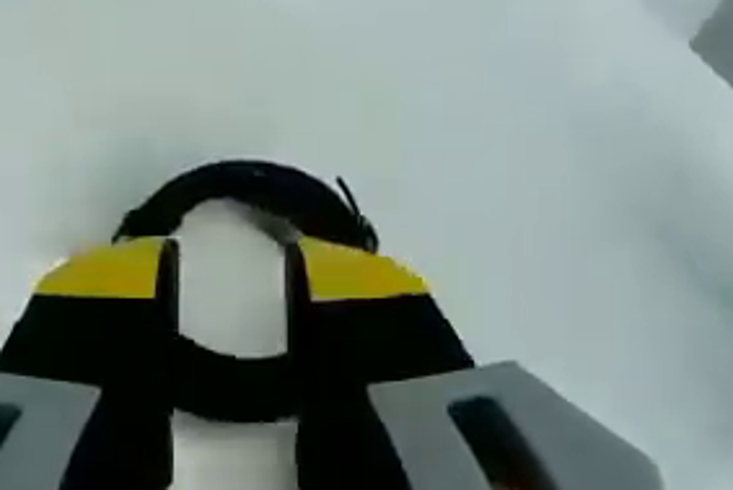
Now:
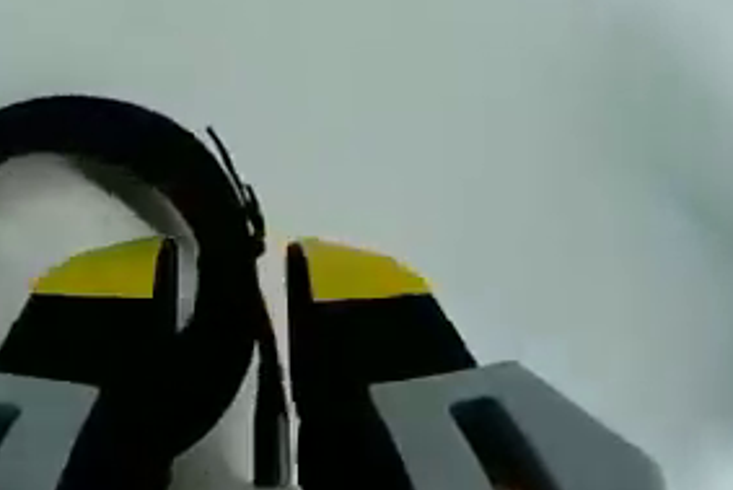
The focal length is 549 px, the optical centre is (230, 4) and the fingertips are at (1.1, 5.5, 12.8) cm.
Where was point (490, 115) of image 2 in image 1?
[518, 191]
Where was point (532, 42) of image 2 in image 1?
[546, 138]
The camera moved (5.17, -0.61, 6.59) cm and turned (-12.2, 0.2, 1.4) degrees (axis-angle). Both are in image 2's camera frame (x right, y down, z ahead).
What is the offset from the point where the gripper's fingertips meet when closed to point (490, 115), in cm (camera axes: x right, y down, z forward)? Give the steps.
Match in image 1: (518, 191)
Lens distortion: too large to triangulate
Estimated depth ≈ 22.7 cm
Right of the camera ≈ 11.9 cm
Down from the camera ≈ 5.1 cm
Offset = (right, down, depth) - fingertips = (11.9, 5.1, 22.7) - (1.1, 5.5, 12.8) = (10.8, -0.4, 9.9) cm
If I closed now, would that point be between the fingertips? no
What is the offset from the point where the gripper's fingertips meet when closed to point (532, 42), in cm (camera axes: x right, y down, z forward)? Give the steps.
Match in image 1: (546, 138)
Lens distortion: too large to triangulate
Estimated depth ≈ 28.0 cm
Right of the camera ≈ 17.3 cm
Down from the camera ≈ 2.2 cm
Offset = (right, down, depth) - fingertips = (17.3, 2.2, 28.0) - (1.1, 5.5, 12.8) = (16.2, -3.3, 15.2) cm
If I closed now, would that point be between the fingertips? no
